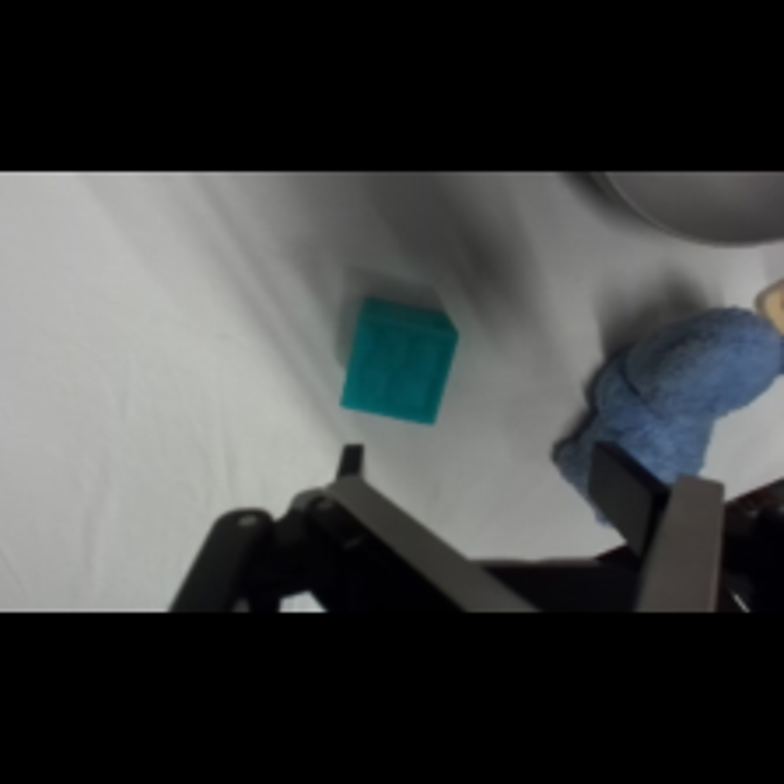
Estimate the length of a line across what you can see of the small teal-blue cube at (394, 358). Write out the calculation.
True size ≈ 5.3 cm
Endpoints: (353, 349), (445, 370)
Size in pixels = √((445 - 353)² + (370 - 349)²) = 94 px
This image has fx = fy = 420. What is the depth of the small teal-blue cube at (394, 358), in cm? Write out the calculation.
Depth = focal length × true size / size in pixels = 420 × 5.3 / 94 = 23.7 cm
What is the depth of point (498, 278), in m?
0.26
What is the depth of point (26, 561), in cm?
34.0
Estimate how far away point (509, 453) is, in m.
0.31
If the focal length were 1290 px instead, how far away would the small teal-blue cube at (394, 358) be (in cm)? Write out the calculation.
Depth = focal length × true size / size in pixels = 1290 × 5.3 / 94 = 72.7 cm
